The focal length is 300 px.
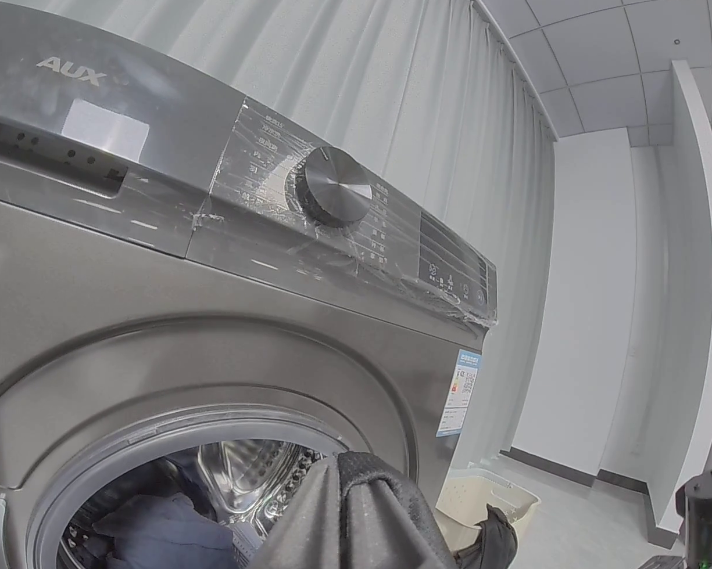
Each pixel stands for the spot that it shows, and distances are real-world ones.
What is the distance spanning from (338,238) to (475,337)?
24.8 centimetres

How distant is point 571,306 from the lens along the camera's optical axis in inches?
80.63

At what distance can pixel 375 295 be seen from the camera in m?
0.25

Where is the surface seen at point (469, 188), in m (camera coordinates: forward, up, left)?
(1.382, 0.464, -0.545)

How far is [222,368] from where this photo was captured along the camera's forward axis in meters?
0.19

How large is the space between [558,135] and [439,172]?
232.7 cm

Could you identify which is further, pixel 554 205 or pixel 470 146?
pixel 554 205

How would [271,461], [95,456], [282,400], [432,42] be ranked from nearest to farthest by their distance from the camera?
[95,456], [282,400], [271,461], [432,42]

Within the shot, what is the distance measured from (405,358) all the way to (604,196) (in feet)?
9.23

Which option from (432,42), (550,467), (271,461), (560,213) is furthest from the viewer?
(560,213)

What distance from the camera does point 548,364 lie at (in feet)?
6.72

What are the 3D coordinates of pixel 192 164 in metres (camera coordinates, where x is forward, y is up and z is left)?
(0.152, 0.070, 0.092)

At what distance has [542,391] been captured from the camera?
2.01m

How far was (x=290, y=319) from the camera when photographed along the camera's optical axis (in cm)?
20.6

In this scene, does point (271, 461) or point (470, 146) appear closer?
point (271, 461)

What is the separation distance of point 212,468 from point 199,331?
0.42 meters

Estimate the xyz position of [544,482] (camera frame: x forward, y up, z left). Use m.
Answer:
(1.612, -1.317, -1.304)

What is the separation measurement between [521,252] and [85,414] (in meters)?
2.11

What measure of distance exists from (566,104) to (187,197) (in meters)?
3.18

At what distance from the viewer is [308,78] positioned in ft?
2.74

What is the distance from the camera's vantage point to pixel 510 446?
204.4 centimetres

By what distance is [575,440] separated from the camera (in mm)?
1739

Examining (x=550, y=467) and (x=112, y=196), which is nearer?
(x=112, y=196)
